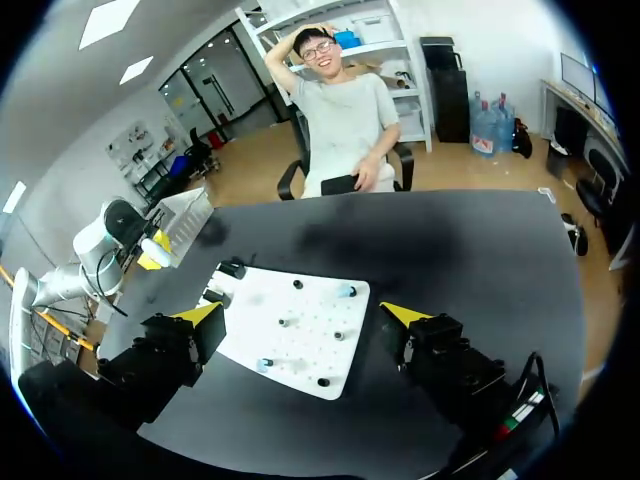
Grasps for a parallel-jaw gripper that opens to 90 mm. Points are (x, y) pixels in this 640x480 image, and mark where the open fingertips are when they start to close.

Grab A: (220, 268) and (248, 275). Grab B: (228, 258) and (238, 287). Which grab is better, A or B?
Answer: A

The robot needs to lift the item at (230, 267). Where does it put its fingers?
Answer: [[227, 281], [238, 262]]

